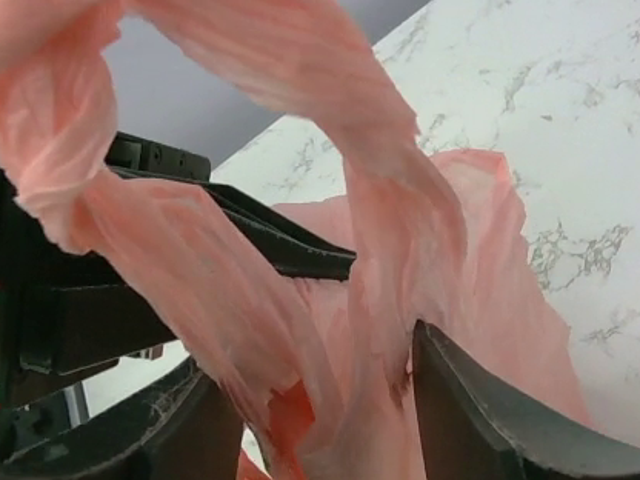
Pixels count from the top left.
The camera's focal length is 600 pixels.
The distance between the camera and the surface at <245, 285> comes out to 129 mm.
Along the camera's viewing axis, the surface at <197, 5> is 107 mm out.
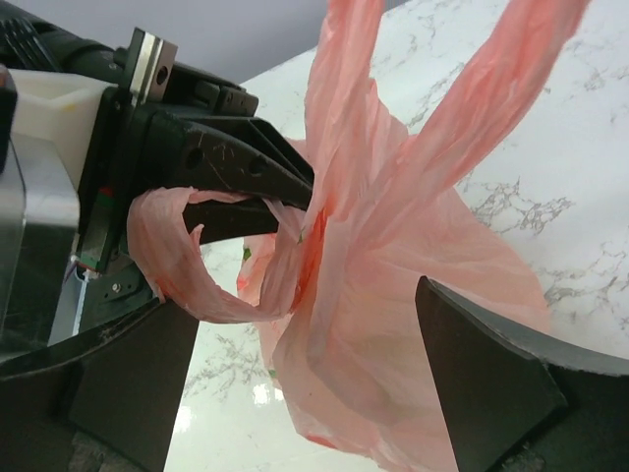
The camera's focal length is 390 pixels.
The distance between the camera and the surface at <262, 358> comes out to 390 mm.
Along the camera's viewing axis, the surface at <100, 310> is 523 mm out.
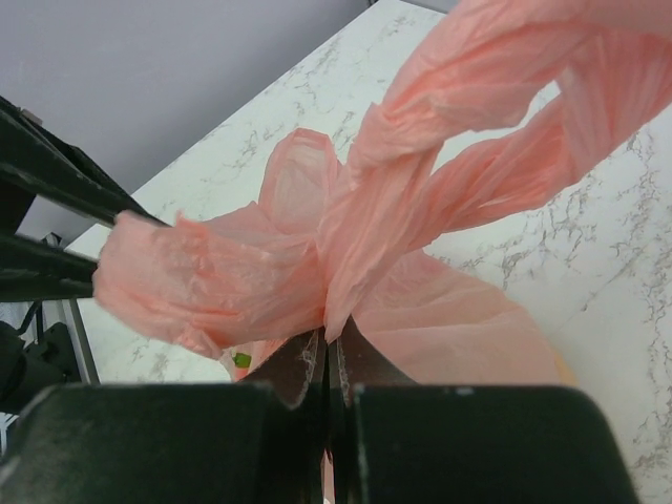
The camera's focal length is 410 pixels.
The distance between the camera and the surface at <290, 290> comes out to 113 mm.
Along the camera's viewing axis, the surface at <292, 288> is 113 mm out.
